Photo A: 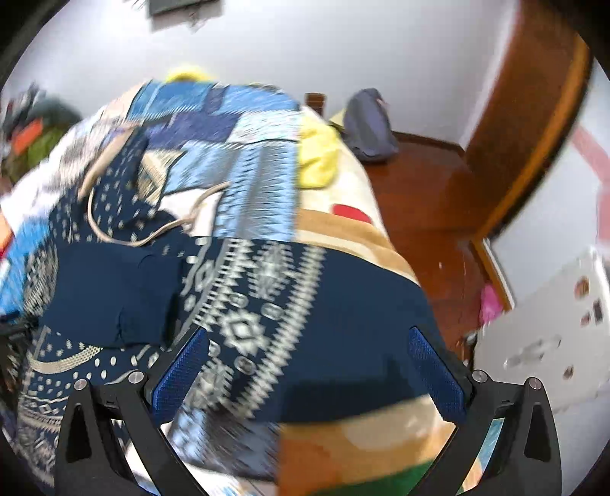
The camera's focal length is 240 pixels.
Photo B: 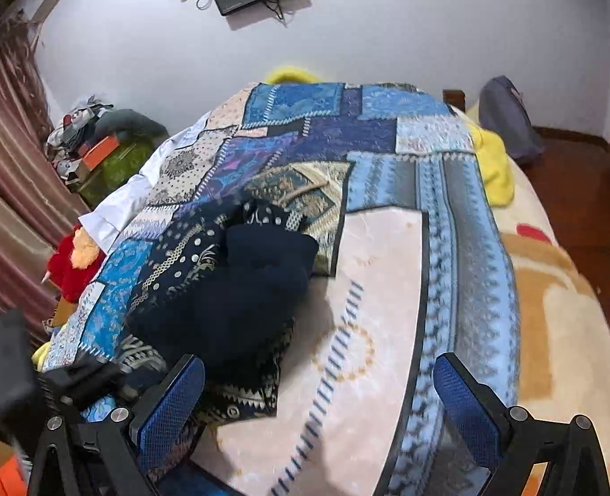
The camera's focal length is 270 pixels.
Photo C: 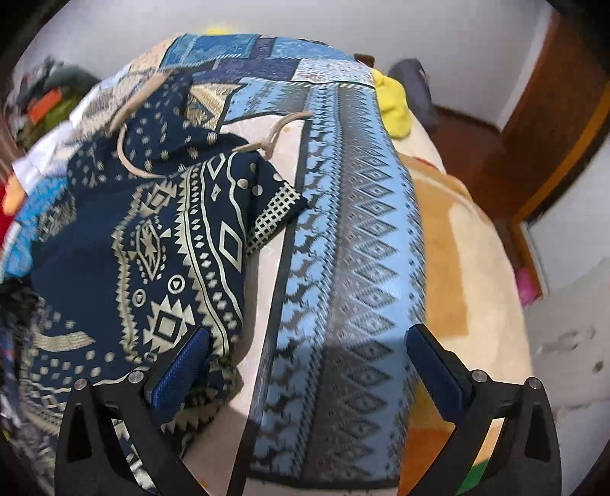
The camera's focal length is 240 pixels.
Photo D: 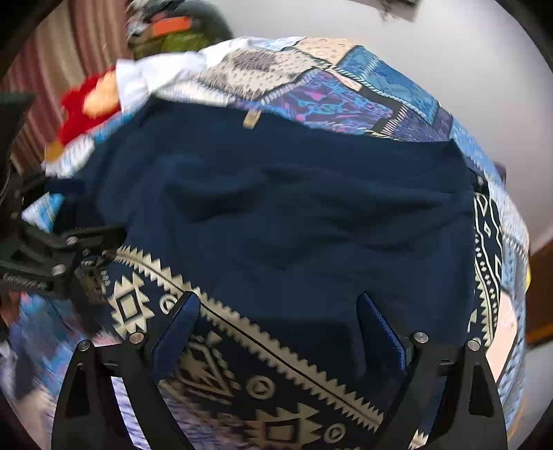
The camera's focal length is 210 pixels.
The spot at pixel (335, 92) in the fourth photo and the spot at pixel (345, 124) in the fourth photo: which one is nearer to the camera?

The spot at pixel (345, 124) in the fourth photo.

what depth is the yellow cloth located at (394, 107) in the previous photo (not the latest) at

10.5 inches.

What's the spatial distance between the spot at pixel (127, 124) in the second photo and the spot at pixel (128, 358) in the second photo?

66.0 inches.

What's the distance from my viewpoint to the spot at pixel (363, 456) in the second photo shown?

5.9 inches.

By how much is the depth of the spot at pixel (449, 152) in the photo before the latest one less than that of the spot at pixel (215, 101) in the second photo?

12.6 inches.

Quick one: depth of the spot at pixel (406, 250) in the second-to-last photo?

5.2 inches.

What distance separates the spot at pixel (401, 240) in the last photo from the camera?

5.0 inches.

